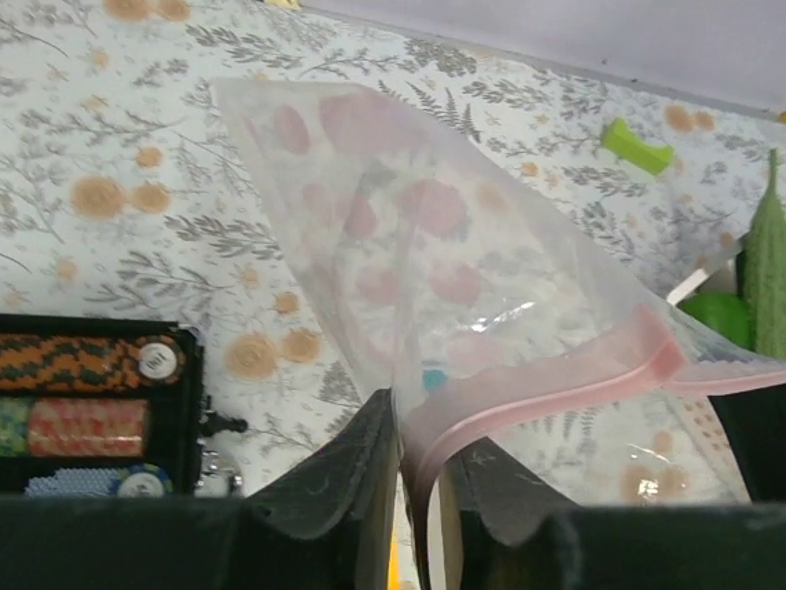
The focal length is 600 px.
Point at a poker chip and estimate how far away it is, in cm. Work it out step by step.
Location: (144, 480)
Edge pixels: (113, 480), (170, 480)
Apparent span = 170 − 113 = 57 px
True span ≈ 3.8 cm
Depth = focal length × true span ÷ apparent span = 600 × 3.8 ÷ 57 = 40.0 cm
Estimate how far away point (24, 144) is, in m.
0.478
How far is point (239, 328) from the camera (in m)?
0.484
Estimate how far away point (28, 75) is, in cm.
49.6
